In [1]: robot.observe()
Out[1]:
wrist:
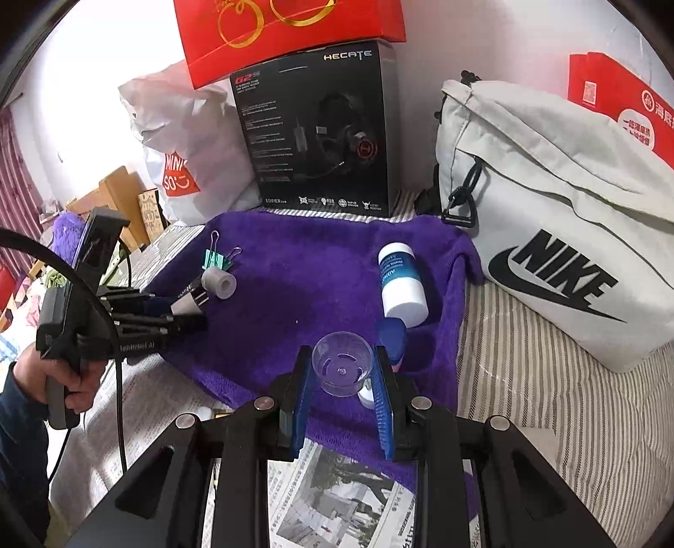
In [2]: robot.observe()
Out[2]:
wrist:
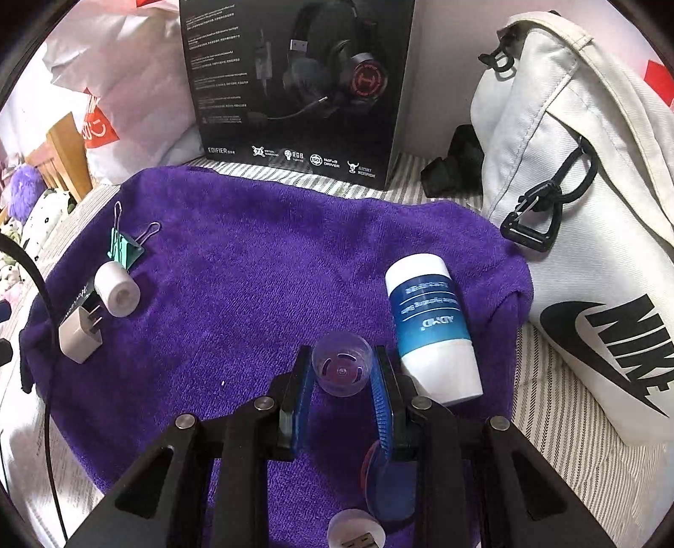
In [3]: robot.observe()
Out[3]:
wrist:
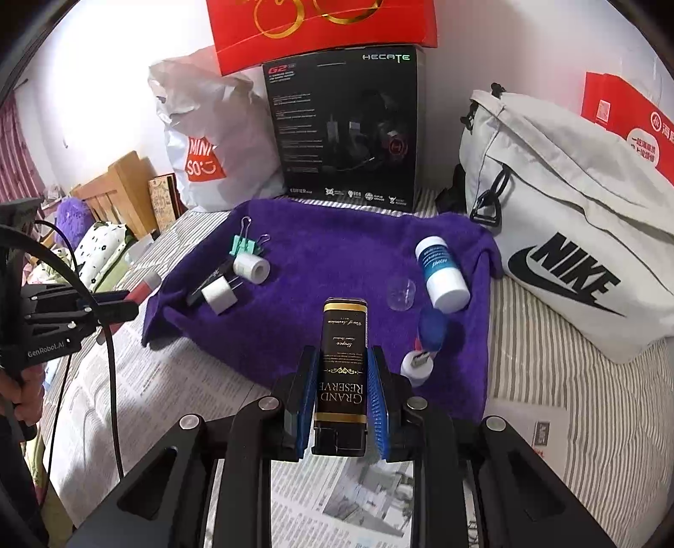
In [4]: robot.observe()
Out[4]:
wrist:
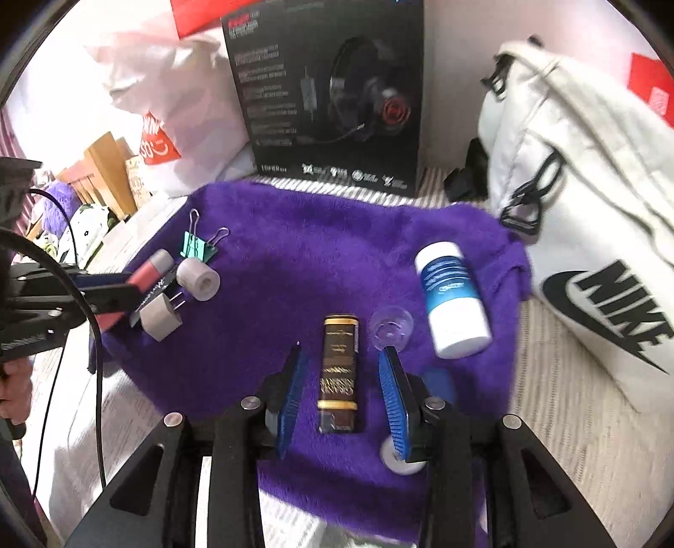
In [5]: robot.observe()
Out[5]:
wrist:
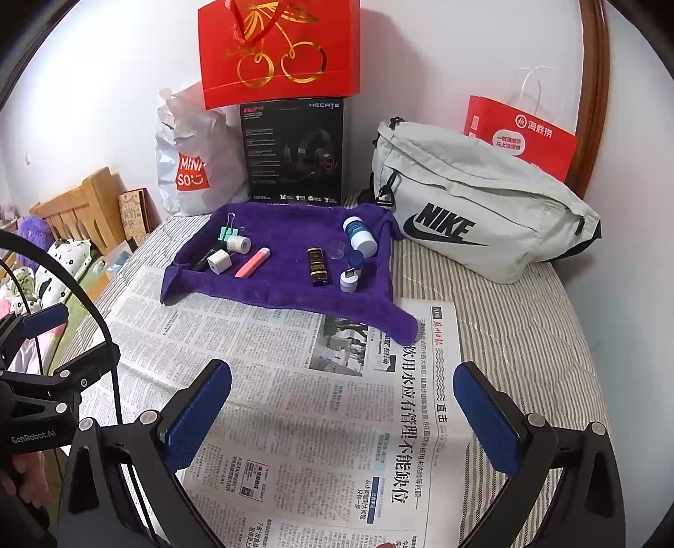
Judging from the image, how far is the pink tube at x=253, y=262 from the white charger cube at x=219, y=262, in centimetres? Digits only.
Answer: 5.3
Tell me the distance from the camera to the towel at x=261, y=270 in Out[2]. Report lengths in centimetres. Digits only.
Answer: 16.2
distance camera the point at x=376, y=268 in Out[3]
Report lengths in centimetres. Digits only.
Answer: 28.1
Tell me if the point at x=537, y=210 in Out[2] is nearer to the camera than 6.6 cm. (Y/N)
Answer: N
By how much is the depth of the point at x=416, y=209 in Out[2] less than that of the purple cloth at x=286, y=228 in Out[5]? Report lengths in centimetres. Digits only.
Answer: 31.9
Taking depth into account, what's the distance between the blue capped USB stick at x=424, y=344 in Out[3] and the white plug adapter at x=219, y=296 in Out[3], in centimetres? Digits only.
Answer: 20.0
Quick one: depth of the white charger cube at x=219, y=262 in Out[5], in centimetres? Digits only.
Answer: 37.6
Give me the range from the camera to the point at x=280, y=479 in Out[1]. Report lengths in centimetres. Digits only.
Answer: 13.9
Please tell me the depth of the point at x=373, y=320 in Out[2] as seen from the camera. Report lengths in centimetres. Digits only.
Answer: 14.3
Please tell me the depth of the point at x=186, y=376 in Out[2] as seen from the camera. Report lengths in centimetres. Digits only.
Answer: 12.0
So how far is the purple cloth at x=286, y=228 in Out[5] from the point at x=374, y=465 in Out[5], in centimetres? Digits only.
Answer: 40.5
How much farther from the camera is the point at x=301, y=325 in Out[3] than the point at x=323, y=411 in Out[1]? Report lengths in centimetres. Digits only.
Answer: 6.9
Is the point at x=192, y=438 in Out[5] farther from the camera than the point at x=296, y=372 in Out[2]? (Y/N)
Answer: N
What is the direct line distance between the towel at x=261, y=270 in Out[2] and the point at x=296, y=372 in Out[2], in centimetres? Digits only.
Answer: 8.5
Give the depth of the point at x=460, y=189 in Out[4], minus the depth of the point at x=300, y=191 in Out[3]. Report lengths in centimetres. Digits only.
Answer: -15.2
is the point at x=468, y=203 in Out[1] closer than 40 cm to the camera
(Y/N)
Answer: Y
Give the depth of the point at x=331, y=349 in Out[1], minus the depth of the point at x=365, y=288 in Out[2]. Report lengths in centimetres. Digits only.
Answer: -2.4
